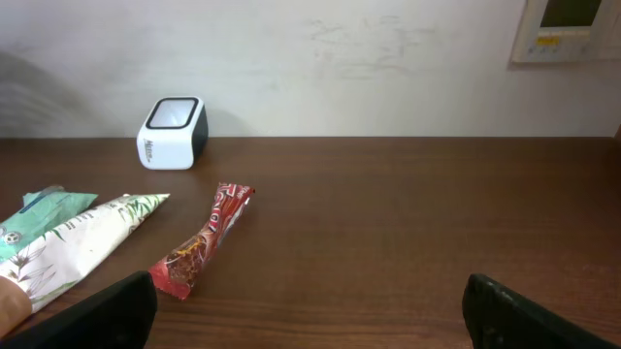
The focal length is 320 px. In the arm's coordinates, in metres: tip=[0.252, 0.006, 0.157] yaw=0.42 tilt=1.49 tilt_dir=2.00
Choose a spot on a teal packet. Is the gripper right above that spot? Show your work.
Teal packet: pixel (52, 205)
Spot straight below the gripper: below the image
Offset right in the image ≈ -0.315 m
Offset up in the image ≈ 0.241 m
Image right, in the arm's axes = (cos(yaw), sin(yaw)) = (cos(0.42), sin(0.42)) = (0.913, 0.408)
Image up, in the arm's axes = (-sin(yaw), cos(yaw)) = (-0.408, 0.913)
Move = offset right · image right + offset up · image up = -0.315 · (0.913, 0.408) + 0.241 · (-0.408, 0.913) = (-0.386, 0.092) m
Target = tip + move = (0.252, 0.006) + (-0.386, 0.092) = (-0.134, 0.098) m
Length of the move = √((-0.386)² + 0.092²) = 0.397 m
Lined up (within 0.02 m)? 0.397 ≥ 0.02, so no
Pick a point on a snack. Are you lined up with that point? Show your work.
Snack: pixel (176, 271)
Spot straight below the gripper: below the image
Offset right in the image ≈ -0.133 m
Offset up in the image ≈ 0.151 m
Image right, in the arm's axes = (cos(yaw), sin(yaw)) = (cos(0.42), sin(0.42)) = (0.913, 0.408)
Image up, in the arm's axes = (-sin(yaw), cos(yaw)) = (-0.408, 0.913)
Move = offset right · image right + offset up · image up = -0.133 · (0.913, 0.408) + 0.151 · (-0.408, 0.913) = (-0.183, 0.084) m
Target = tip + move = (0.252, 0.006) + (-0.183, 0.084) = (0.069, 0.090) m
Length of the move = √((-0.183)² + 0.084²) = 0.201 m
Lined up (within 0.02 m)? 0.201 ≥ 0.02, so no
